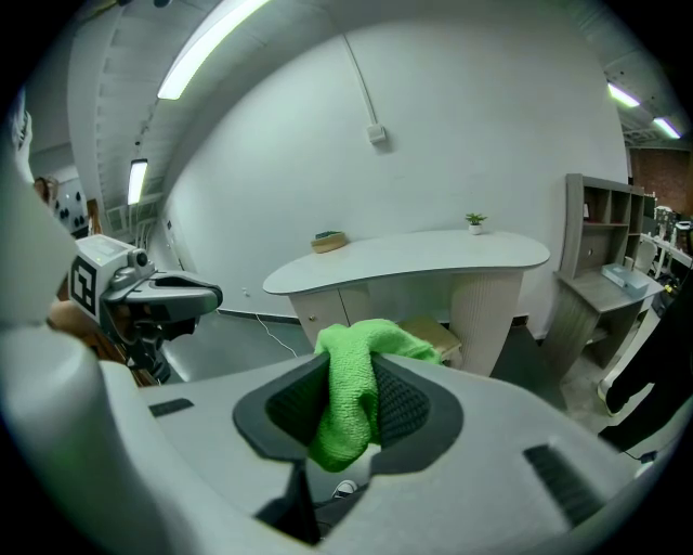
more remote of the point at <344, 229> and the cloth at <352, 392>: the point at <344, 229>
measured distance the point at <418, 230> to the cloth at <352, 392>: 95.6 cm
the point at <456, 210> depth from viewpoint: 76.6 cm
